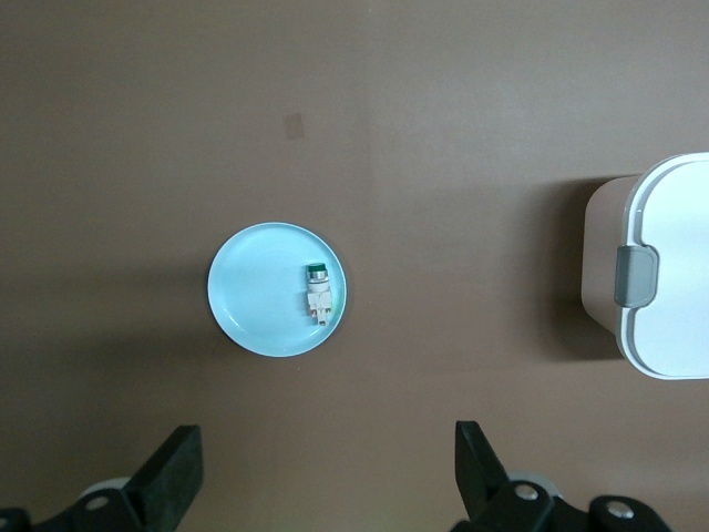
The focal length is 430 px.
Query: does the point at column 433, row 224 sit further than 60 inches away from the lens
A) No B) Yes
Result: A)
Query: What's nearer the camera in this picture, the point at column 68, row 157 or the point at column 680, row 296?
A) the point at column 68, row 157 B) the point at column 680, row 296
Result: B)
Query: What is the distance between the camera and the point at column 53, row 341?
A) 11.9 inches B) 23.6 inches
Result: B)
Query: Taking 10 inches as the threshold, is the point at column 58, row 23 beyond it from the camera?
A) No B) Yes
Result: B)
